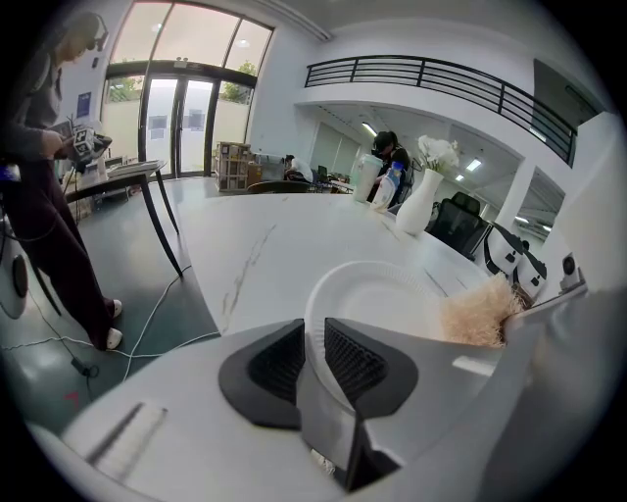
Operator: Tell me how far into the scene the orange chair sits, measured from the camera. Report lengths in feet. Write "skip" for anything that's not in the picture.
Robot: skip
Operator: Give the pixel coordinates of a plate. Write "skip" for anything that's not in the picture.
Robot: [377, 300]
